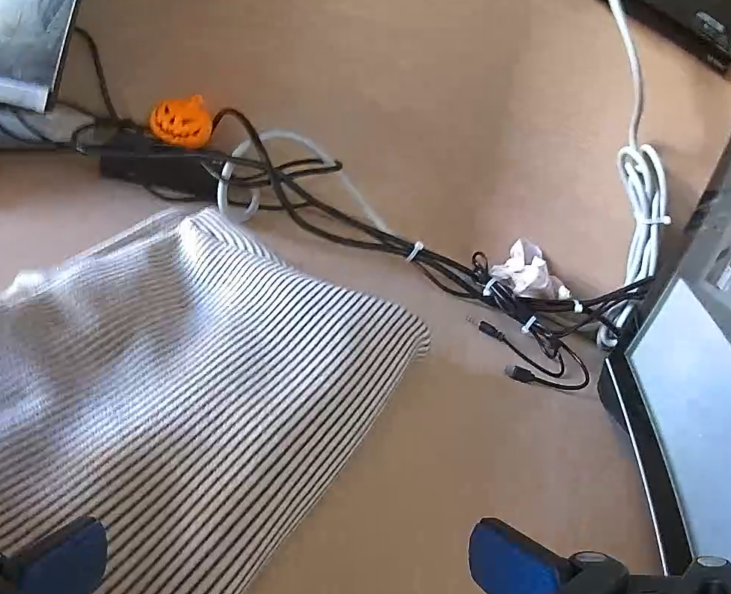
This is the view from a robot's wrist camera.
depth to point (x=307, y=491) (centimetres): 21.5
depth to point (x=572, y=184) (centimetres): 47.8
depth to point (x=340, y=583) (centimetres): 20.3
depth to point (x=722, y=188) (centimetres): 36.5
depth to point (x=577, y=438) (centimetres): 36.8
